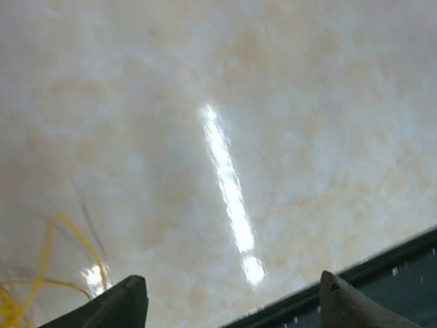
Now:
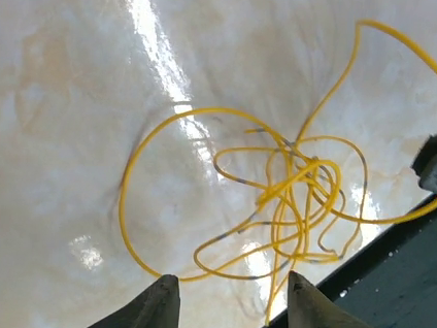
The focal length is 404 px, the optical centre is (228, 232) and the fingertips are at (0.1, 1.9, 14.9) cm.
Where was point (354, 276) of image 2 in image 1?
[403, 259]
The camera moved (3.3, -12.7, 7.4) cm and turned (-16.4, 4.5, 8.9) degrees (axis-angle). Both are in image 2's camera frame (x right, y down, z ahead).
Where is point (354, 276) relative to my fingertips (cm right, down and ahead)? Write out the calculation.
Match in image 1: (403, 259)
Lens distortion: small
With the camera's turn undone = (403, 259) rotated by (16.4, -4.5, -8.9) degrees = (364, 118)
Shift in y = 118 - 276 = -158 px
Pixels from centre = 118 - 232 = -114 px
Depth = (focal length * move down - pixels from centre * move ahead) / shift = (404 * (-12.7) - (-114) * 7.4) / (-158) = (-5130.8 - (-843.6)) / (-158) = -4287.2 / (-158) = 27.1 cm
Right of the camera = (x - centre x) * depth / focal length = (354 - 228) * 27.1 / 404 = 8.5 cm
Down from the camera = (y - centre y) * depth / focal length = (276 - 232) * 27.1 / 404 = 3.0 cm
Offset = (right, down, depth) - fingertips = (8.5, 3.0, 27.1) - (0.1, 1.9, 14.9) = (8.4, 1.1, 12.2) cm
Would the fingertips close on that exact spot? no
